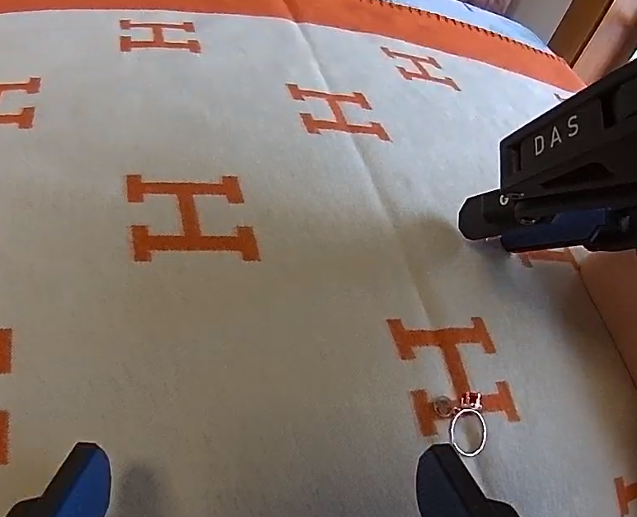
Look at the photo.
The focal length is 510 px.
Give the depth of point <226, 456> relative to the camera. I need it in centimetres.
The image puts point <226, 456> at a depth of 13.5 centimetres.
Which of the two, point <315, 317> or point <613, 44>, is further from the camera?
Comparing point <613, 44> and point <315, 317>, the more distant object is point <613, 44>.
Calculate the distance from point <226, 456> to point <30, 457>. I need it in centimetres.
distance from point <226, 456> to point <30, 457> is roughly 5.7 centimetres
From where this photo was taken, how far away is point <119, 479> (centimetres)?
Point <119, 479> appears at a camera distance of 12.1 centimetres.
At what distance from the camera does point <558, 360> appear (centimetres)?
In this image, the depth of point <558, 360> is roughly 20.0 centimetres.
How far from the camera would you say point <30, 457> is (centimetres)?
Relative to the camera, point <30, 457> sits at a depth of 11.6 centimetres.
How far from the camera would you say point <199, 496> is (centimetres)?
The camera sees point <199, 496> at a depth of 12.6 centimetres.
